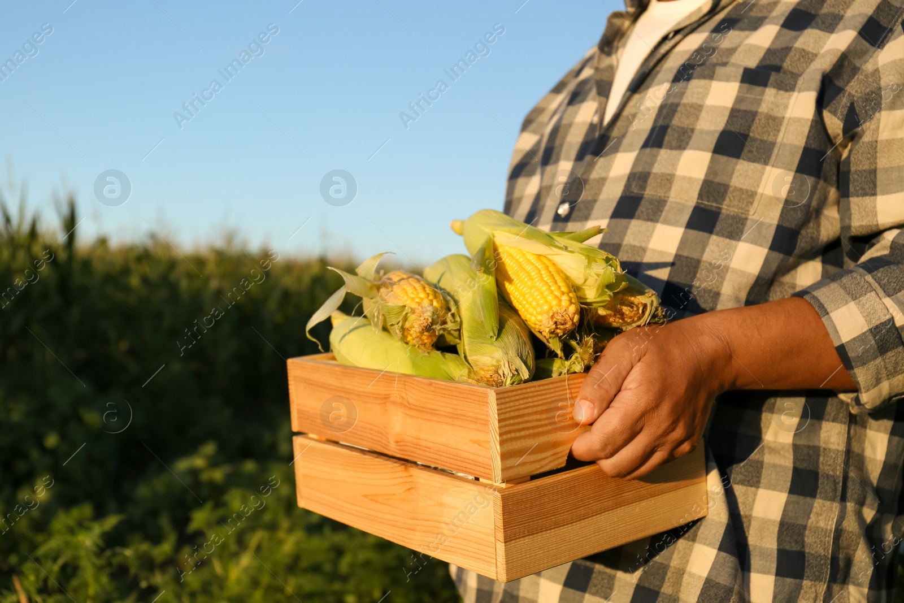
Question: What is the distance between the camera and the green corn husk seen at column 586, row 277? Give it in centimeters. Roughly is fine.
Answer: 70 centimeters.

Question: Compare the depth of the spot at pixel column 822, row 91 and the wooden crate seen at column 494, row 459; which is closer to the camera?
Answer: The wooden crate seen at column 494, row 459.

Question: I want to know how far the spot at pixel column 642, row 371 is from the camera. Give it in centimeters. Roughly is fine.
Answer: 66 centimeters.

Question: please estimate depth for the spot at pixel column 624, row 159
Give it in centimeters. Roughly is fine.
Answer: 89 centimeters.

